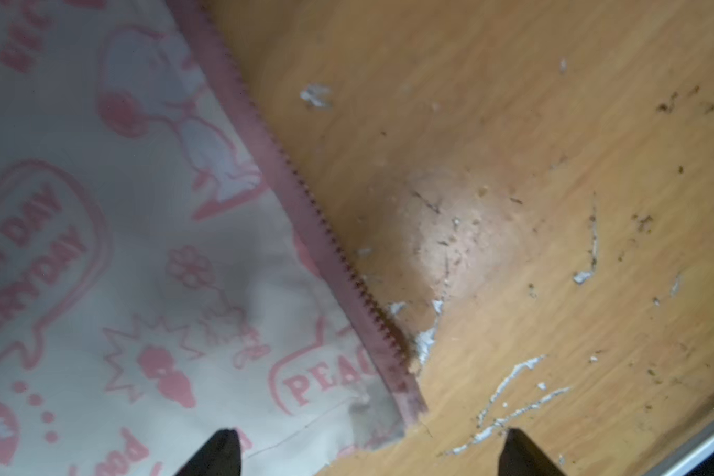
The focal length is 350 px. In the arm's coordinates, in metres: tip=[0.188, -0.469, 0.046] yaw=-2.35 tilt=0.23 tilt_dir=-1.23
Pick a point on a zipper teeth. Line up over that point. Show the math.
Zipper teeth: pixel (365, 295)
Going straight down, the gripper lands at: (352, 369)
Error right in the picture ≈ 0.005 m
Error up in the picture ≈ 0.026 m
Picture right, in the arm's axes = (cos(yaw), sin(yaw)) = (cos(-2.35), sin(-2.35)) = (-0.703, -0.711)
Picture up, in the arm's axes = (-sin(yaw), cos(yaw)) = (0.711, -0.703)
Move = error right * picture right + error up * picture up = 0.005 * (-0.703, -0.711) + 0.026 * (0.711, -0.703) = (0.015, -0.022) m
Target = tip + move = (0.188, -0.469) + (0.015, -0.022) = (0.203, -0.491) m
Length of the move = sqrt(0.015^2 + (-0.022)^2) = 0.027 m
Lined up to begin with (within 0.02 m)? 0.027 >= 0.02, so no
